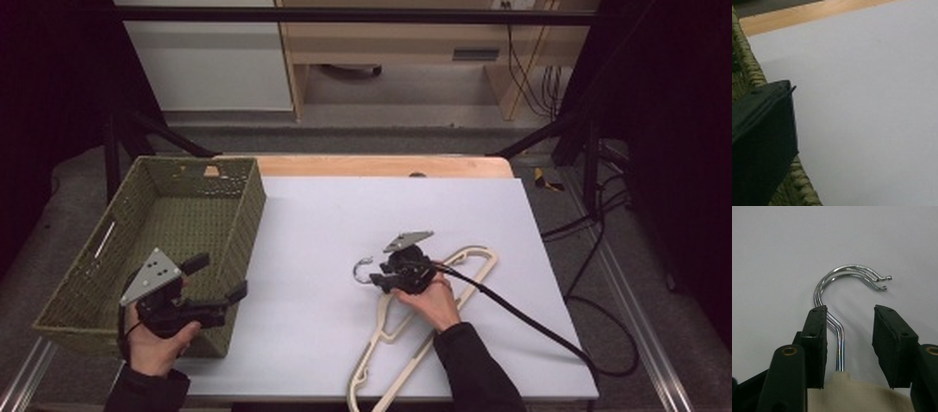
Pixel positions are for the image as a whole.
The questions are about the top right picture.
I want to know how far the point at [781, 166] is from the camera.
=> I'd say 9.1 cm.
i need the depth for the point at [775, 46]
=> Estimated at 43.2 cm.
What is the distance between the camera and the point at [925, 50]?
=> 40.5 cm, roughly.
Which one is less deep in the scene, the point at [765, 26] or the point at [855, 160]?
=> The point at [855, 160] is the nearer one.
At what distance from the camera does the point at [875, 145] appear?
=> Estimated at 29.8 cm.
